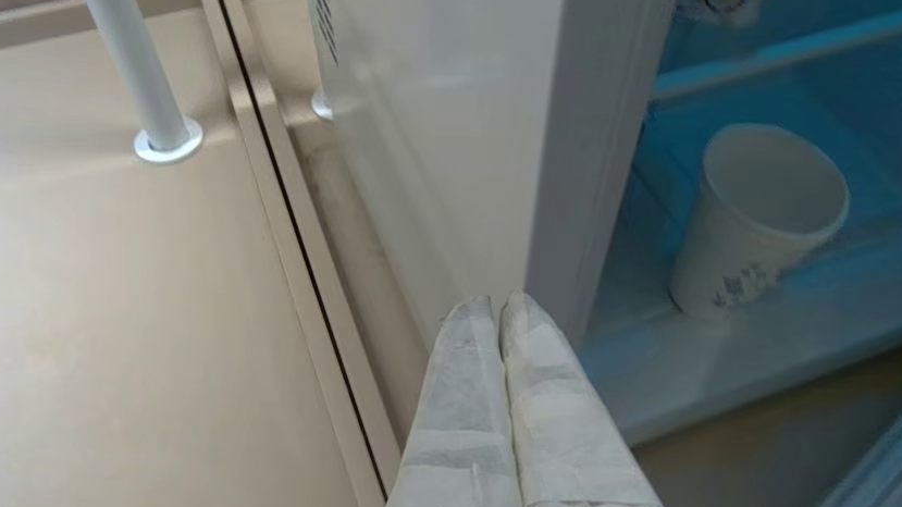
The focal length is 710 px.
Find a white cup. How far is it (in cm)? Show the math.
Position in the image: (770, 207)
Endpoints: (743, 302), (789, 132)
Apparent span = √((789 − 743)² + (302 − 132)²) = 176 px
Real span ≈ 9.2 cm
Distance from the camera = focal length × real span / apparent span = 710 × 9.2 / 176 = 37.1 cm
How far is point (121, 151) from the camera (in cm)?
60.7
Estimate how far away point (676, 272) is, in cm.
42.0
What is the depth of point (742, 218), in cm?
33.6
